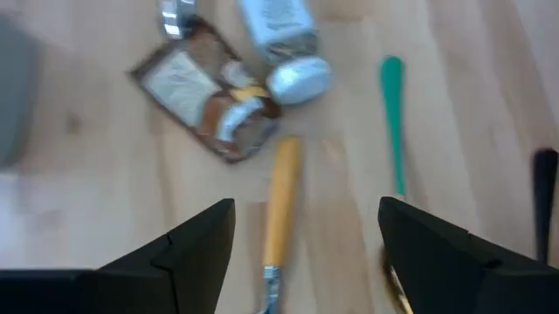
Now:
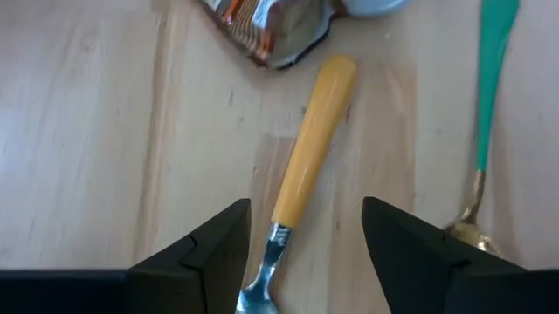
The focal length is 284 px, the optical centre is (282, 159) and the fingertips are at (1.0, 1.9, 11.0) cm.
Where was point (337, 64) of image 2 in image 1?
[288, 141]
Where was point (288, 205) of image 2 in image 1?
[274, 251]
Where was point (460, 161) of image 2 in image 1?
[387, 188]
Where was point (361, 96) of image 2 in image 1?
[307, 160]
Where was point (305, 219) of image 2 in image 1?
[288, 259]
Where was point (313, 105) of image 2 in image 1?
[277, 173]
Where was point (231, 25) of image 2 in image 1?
[209, 138]
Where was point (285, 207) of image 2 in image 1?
[271, 253]
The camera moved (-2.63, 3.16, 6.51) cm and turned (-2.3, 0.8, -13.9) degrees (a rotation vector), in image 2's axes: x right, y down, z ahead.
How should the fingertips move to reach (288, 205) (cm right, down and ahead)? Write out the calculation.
Match in image 1: (274, 251)
Lens distortion: small
With the camera's turn undone = (274, 251) rotated by (2.3, -0.8, 13.9) degrees = (250, 234)
Parallax in x = 250 − 288 = -38 px
Pixels from centre = 250 − 282 = -32 px
Depth = (focal length × move right − pixels from centre × move ahead) / parallax = (284 × (-2.63) − (-32) × 6.51) / (-38) = (-746.92 − (-208.32)) / (-38) = -538.6 / (-38) = 14.2 cm
Right of the camera = (x − centre x) × depth / focal length = (288 − 282) × 14.2 / 284 = 0.3 cm
Down from the camera = (y − centre y) × depth / focal length = (205 − 159) × 14.2 / 284 = 2.3 cm
From the fingertips = (right, down, depth) − fingertips = (0.3, 2.3, 14.2) − (1.0, 1.9, 11.0) = (-0.7, 0.4, 3.2) cm
If I closed now, would that point be between the fingertips? no
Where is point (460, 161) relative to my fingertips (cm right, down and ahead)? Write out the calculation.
Match in image 1: (387, 188)
Lens distortion: small
With the camera's turn undone = (387, 188) rotated by (2.3, -0.8, 13.9) degrees = (373, 200)
Parallax in x = 373 − 460 = -87 px
Pixels from centre = 373 − 282 = 91 px
Depth = (focal length × move right − pixels from centre × move ahead) / parallax = (284 × (-2.63) − 91 × 6.51) / (-87) = (-746.92 − 592.41) / (-87) = -1339.33 / (-87) = 15.4 cm
Right of the camera = (x − centre x) × depth / focal length = (460 − 282) × 15.4 / 284 = 9.7 cm
Down from the camera = (y − centre y) × depth / focal length = (161 − 159) × 15.4 / 284 = 0.1 cm
From the fingertips = (right, down, depth) − fingertips = (9.7, 0.1, 15.4) − (1.0, 1.9, 11.0) = (8.7, -1.8, 4.4) cm
If I closed now, would that point be between the fingertips? no
